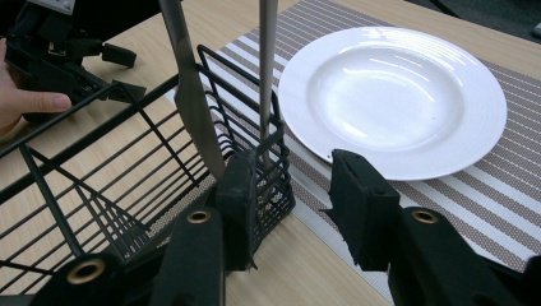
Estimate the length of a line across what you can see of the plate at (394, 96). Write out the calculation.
True size ≈ 20.8 cm
Edge pixels: (284, 70), (502, 134)
Apparent size = √((502 − 284)² + (134 − 70)²) = 227 px
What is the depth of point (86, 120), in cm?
34.6
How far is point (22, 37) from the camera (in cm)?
27.5
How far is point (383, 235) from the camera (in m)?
0.07
